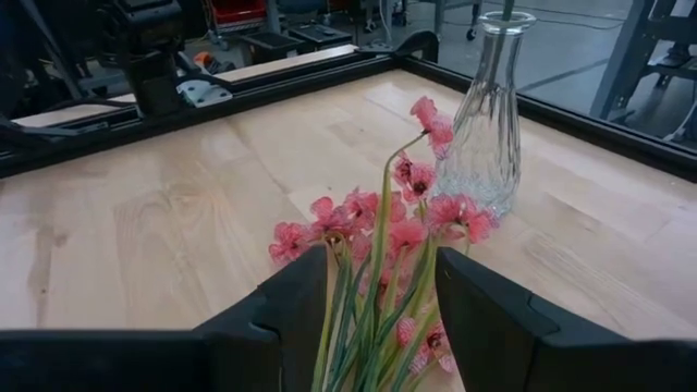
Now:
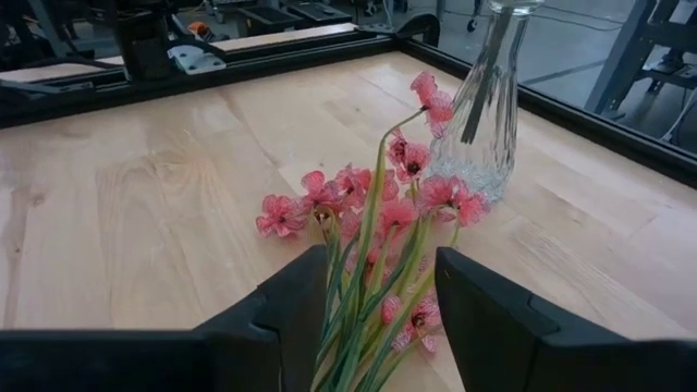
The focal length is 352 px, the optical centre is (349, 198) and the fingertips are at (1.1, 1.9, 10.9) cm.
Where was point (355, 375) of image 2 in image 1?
out of view
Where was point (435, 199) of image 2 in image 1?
[443, 217]
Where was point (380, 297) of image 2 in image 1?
[395, 319]
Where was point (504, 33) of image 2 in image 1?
[500, 51]
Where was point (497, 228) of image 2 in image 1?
[508, 242]
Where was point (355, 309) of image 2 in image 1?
[371, 333]
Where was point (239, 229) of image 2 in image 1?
[252, 257]
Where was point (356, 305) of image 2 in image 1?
[372, 328]
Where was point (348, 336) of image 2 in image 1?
[365, 360]
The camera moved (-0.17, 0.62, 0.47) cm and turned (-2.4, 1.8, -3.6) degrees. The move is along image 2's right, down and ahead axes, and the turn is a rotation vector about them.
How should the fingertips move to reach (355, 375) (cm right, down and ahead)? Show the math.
In image 1: out of view, so can't triangulate
Depth by eye ≈ 17.8 cm
Right of the camera = (x - centre x) * depth / focal length = (355 - 349) * 17.8 / 352 = 0.3 cm
Down from the camera = (y - centre y) * depth / focal length = (375 - 198) * 17.8 / 352 = 9.0 cm
Offset = (right, down, depth) - fingertips = (0.3, 9.0, 17.8) - (1.1, 1.9, 10.9) = (-0.8, 7.1, 6.9) cm
Between the fingers? no
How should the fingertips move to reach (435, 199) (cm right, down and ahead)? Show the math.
In image 1: (443, 217)
Lens distortion: small, but the point shifts too little to triangulate reliably
Depth by eye ≈ 23.2 cm
Right of the camera = (x - centre x) * depth / focal length = (435 - 349) * 23.2 / 352 = 5.7 cm
Down from the camera = (y - centre y) * depth / focal length = (199 - 198) * 23.2 / 352 = 0.1 cm
Offset = (right, down, depth) - fingertips = (5.7, 0.1, 23.2) - (1.1, 1.9, 10.9) = (4.6, -1.8, 12.3) cm
Between the fingers? no
